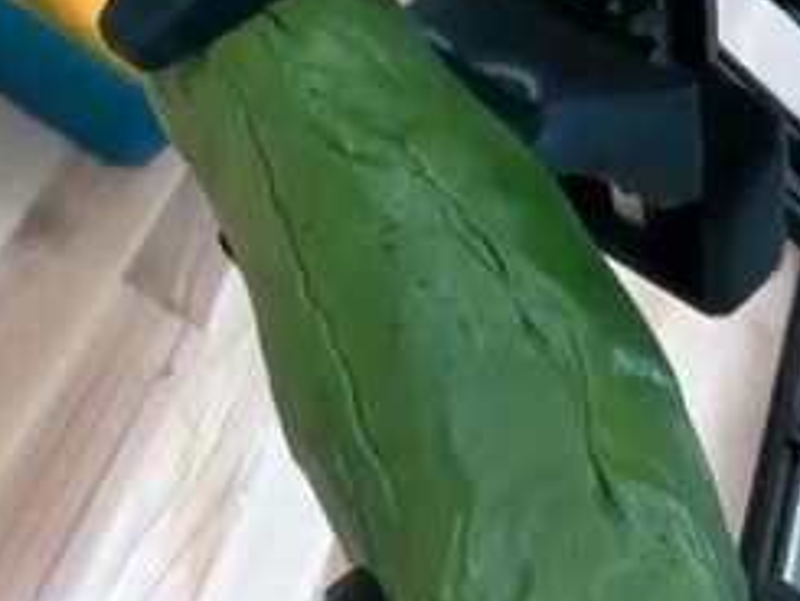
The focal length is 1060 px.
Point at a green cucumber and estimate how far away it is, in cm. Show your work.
Position in the image: (497, 452)
Edges: (365, 565), (697, 447)
Size in pixels = sqrt((697 - 365)**2 + (565 - 447)**2) = 352 px
Actual size ~ 3.4 cm
Depth = focal length * actual size / size in pixels = 1060 * 3.4 / 352 = 10.2 cm
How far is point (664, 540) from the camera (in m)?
0.096
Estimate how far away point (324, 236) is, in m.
0.114
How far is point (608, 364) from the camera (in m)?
0.105
